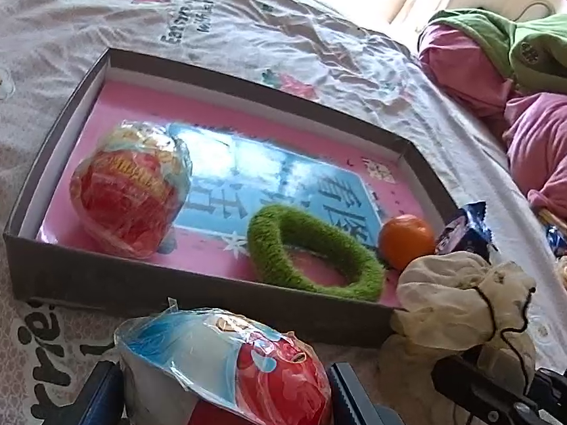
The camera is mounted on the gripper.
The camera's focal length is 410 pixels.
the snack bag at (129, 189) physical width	4.9 centimetres
